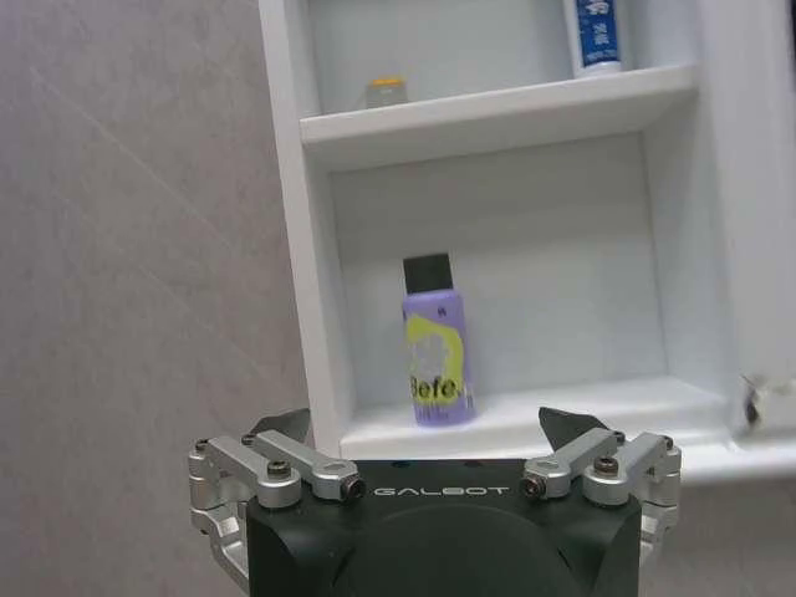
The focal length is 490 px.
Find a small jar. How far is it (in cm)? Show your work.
Pixel: (387, 91)
Edges: (364, 94), (406, 89)
Size in the image = sqrt((406 - 364)**2 + (94 - 89)**2) = 42 px
Real size ~ 3.4 cm
Depth = focal length * real size / size in the image = 490 * 3.4 / 42 = 39.7 cm
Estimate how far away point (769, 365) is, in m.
0.297
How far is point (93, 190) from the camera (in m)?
0.451
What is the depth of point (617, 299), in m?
0.413
